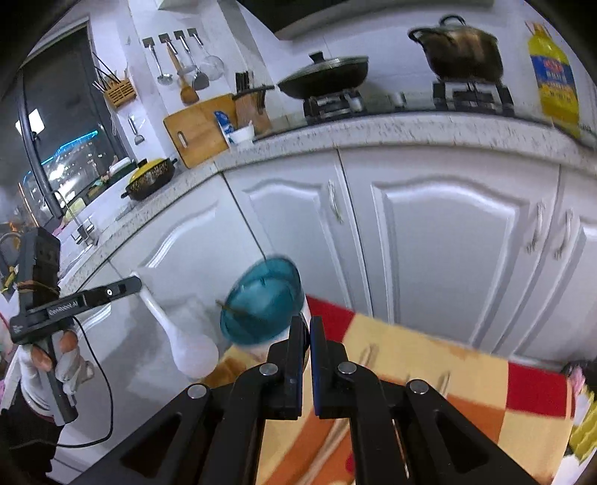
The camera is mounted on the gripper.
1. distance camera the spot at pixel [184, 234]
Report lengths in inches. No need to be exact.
Estimated at 26 in.
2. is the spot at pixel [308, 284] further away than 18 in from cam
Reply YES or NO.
YES
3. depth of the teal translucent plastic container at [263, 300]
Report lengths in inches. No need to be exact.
13 in from the camera.
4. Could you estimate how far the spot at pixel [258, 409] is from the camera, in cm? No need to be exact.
Depth: 6 cm.
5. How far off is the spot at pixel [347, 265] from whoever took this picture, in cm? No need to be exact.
Approximately 66 cm.
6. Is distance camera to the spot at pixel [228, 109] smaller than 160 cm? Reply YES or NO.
YES
